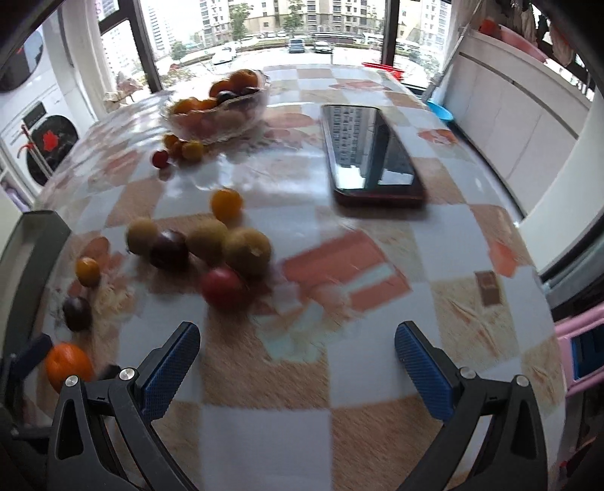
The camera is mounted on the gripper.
The red fruit seen at (223, 289) has a depth from the camera of 11.2 centimeters.
Along the camera's viewing axis, the point at (230, 263) is 12.1 centimeters out.
The dark phone seen at (370, 151) is at a depth of 17.8 centimeters.
